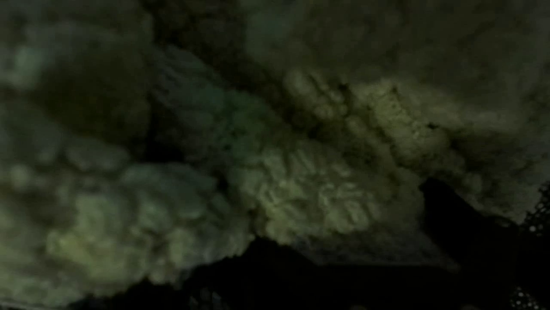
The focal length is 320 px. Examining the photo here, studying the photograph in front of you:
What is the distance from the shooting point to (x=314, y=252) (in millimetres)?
101

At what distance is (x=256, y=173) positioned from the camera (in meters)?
0.095

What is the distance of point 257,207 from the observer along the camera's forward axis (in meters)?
0.095

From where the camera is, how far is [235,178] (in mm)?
94

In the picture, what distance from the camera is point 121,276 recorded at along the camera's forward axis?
75 mm
